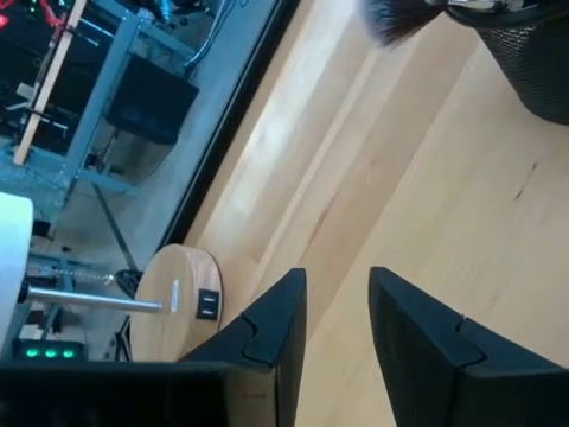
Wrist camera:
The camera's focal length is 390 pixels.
Q1. distance from camera to the surface at <446, 299>? Measure in metres.
A1. 0.218 m

Q2. How much distance separates the camera from the surface at <176, 189>? Measure in metres.
A2. 2.889 m

Q3. Does the surface at <109, 37> sit beyond the 2 m mark from the camera?
A3. yep

Q4. What's the depth to the surface at <319, 119>? Measure in metres.
A4. 0.350 m

Q5. Pick the farther one: the surface at <377, 254> or the surface at <485, 191>.
A5. the surface at <377, 254>

Q6. What's the spatial distance between the surface at <319, 119> and the surface at <176, 189>? Measure in metres.
A6. 2.677 m

Q7. How far away does the surface at <467, 75> sit from the point where this was shot? Measure in metres.
A7. 0.249 m

Q8. The surface at <109, 37> and the surface at <485, 191>: distance? Measure in metres.
A8. 3.335 m

